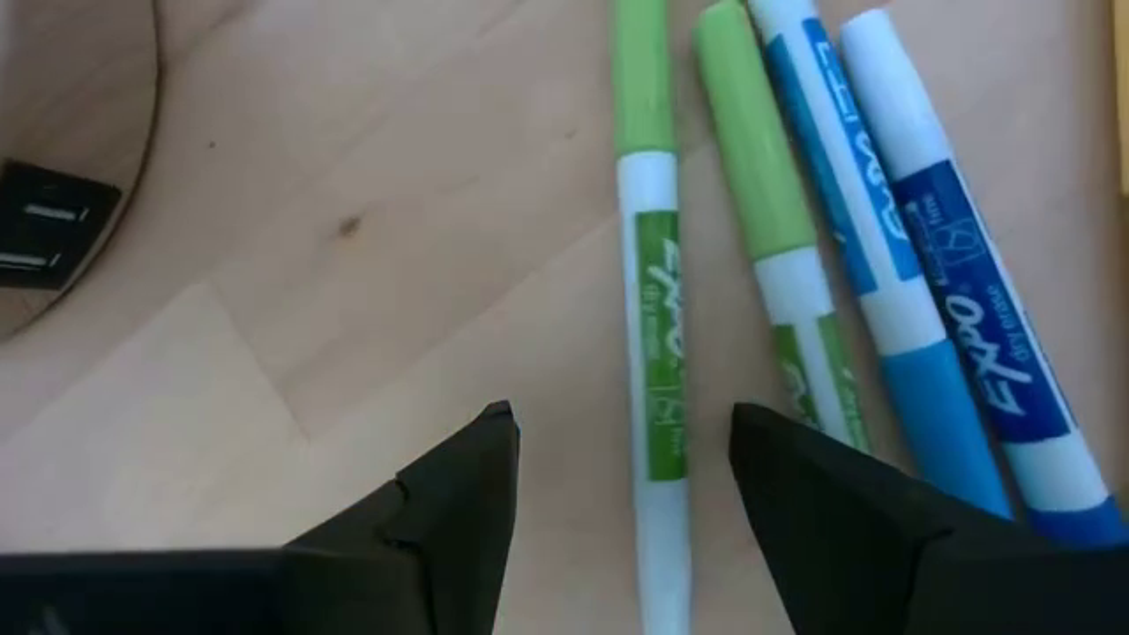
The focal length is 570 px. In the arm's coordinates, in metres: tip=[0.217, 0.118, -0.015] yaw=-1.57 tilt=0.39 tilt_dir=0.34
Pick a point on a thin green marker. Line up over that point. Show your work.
Thin green marker: pixel (651, 336)
Spot straight below the gripper: (622, 421)
Gap right in the picture: about 0.006 m
Gap up in the picture: about 0.017 m
Picture right, in the arm's axes = (cos(yaw), sin(yaw)) = (cos(-1.57), sin(-1.57)) = (0.001, -1.000)
Picture up, in the arm's axes = (-sin(yaw), cos(yaw)) = (1.000, 0.001)
Move = gap right * picture right + gap up * picture up = 0.006 * (0.001, -1.000) + 0.017 * (1.000, 0.001) = (0.017, -0.006) m
New position = tip + move = (0.217, 0.118) + (0.017, -0.006) = (0.234, 0.112) m
Distance to move = sqrt(0.017^2 + (-0.006)^2) = 0.018 m
Lined up to begin with (within 0.02 m)? 0.018 < 0.02, so yes
